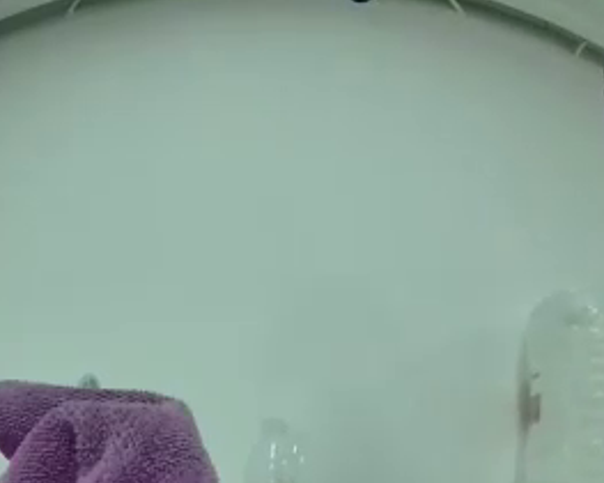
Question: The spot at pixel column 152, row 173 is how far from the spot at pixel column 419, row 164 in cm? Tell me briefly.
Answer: Somewhere around 72.0cm.

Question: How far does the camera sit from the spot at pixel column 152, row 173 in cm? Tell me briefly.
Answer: 94.6cm, roughly.

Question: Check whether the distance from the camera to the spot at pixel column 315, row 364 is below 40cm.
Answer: no

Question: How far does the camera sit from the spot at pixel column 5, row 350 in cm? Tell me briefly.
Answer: About 63.3cm from the camera.

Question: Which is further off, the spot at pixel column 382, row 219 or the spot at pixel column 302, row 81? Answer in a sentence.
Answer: That would be the spot at pixel column 302, row 81.

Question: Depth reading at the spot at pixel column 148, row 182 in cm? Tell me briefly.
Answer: Roughly 92.9cm from the viewpoint.

